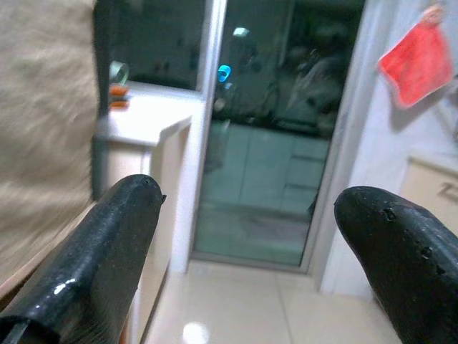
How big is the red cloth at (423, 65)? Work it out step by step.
Actual size ≈ 20.2 cm
Edge pixels: (405, 35), (438, 88)
Size in the image = sqrt((438 - 405)^2 + (88 - 35)^2) = 62 px
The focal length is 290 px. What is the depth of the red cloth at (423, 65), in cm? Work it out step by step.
Distance = focal length * actual size / size in the image = 290 * 20.2 / 62 = 94.5 cm
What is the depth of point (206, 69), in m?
1.09
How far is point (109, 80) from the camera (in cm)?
48.8
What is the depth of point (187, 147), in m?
1.12
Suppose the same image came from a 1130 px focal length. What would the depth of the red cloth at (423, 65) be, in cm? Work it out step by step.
Distance = focal length * actual size / size in the image = 1130 * 20.2 / 62 = 368.2 cm
